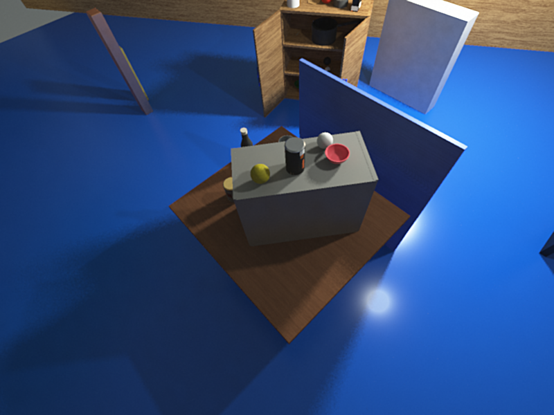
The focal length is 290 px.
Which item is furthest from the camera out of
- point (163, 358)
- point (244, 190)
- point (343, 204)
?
point (163, 358)

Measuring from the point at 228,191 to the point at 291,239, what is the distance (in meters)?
0.358

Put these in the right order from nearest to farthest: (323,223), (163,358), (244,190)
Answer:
(244,190) → (323,223) → (163,358)

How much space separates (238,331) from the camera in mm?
1714

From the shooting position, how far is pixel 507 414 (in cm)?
143.1

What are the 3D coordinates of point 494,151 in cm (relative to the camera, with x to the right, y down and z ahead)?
(170.8, -44.3, 228.9)

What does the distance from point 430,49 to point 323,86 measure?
1.313m

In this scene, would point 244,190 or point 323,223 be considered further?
point 323,223

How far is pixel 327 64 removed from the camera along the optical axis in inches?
100.27

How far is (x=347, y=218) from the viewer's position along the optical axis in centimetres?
117.2

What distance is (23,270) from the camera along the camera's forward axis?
201.3 centimetres

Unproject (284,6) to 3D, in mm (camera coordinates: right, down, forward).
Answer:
(59, -1487, 2157)

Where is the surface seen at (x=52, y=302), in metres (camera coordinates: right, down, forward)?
(-1.448, 0.613, 1.881)

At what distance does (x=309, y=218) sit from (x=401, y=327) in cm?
101.7

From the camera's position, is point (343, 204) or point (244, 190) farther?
point (343, 204)

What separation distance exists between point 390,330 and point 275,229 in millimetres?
1019

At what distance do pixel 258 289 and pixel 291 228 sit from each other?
11.03 inches

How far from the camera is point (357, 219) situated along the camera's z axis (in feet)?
3.913

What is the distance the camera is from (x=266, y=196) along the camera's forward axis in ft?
3.185

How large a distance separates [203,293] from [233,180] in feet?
3.603

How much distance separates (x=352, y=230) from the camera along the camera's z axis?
127.4cm

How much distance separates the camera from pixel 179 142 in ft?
8.419

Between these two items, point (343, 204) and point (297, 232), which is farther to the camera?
point (297, 232)
